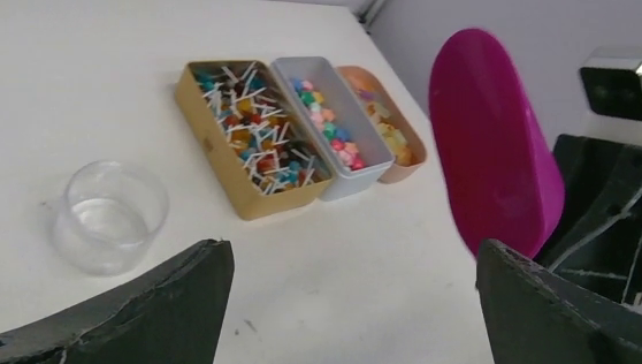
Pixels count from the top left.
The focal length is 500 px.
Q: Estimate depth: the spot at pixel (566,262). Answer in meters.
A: The spot at pixel (566,262) has a depth from the camera of 0.274m.
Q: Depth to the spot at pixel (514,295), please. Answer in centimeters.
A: The z-distance from the camera to the spot at pixel (514,295) is 10.8cm.
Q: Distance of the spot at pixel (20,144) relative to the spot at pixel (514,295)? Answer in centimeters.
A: The direct distance between the spot at pixel (514,295) and the spot at pixel (20,144) works out to 49.5cm.
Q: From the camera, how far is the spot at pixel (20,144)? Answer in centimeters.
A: The spot at pixel (20,144) has a depth from the camera of 48.0cm.
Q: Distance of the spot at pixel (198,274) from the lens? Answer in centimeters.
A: The z-distance from the camera to the spot at pixel (198,274) is 12.3cm.
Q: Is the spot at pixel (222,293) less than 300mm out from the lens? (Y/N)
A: Y
